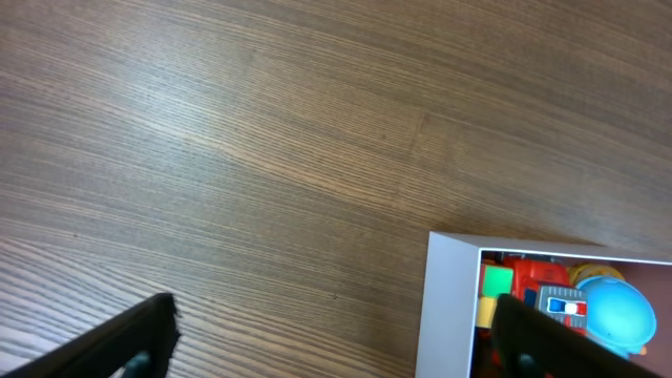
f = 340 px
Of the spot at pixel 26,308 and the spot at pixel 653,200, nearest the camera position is the spot at pixel 26,308.
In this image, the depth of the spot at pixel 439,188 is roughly 318 millimetres.
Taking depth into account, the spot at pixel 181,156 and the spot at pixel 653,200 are 458 millimetres apart.
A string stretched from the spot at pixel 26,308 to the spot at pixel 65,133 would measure 150 millimetres.
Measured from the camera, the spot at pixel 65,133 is 289 millimetres away.
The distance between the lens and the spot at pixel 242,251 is 301 millimetres.
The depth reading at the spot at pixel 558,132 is 330 millimetres.
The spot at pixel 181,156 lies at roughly 297 millimetres from the camera.
